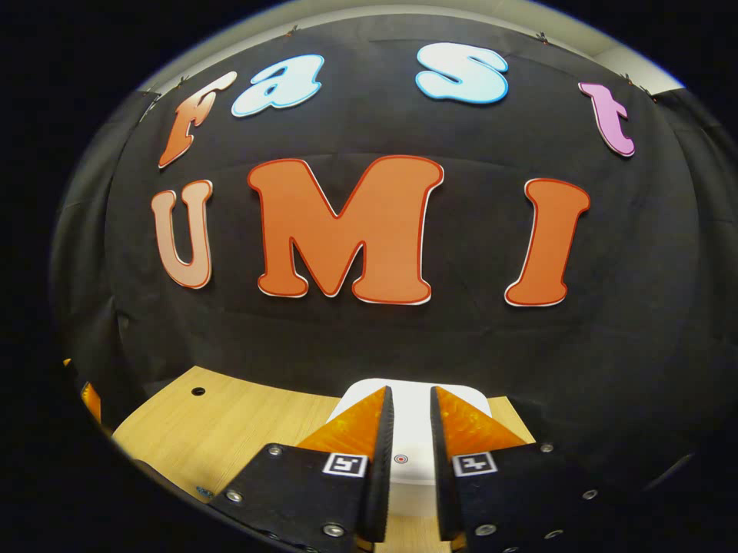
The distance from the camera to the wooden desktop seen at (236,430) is 41.3 centimetres.
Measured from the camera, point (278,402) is 55.1 centimetres away.
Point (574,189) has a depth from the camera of 32.0 centimetres.
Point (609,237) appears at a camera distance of 33.7 centimetres.
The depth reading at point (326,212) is 39.4 centimetres.
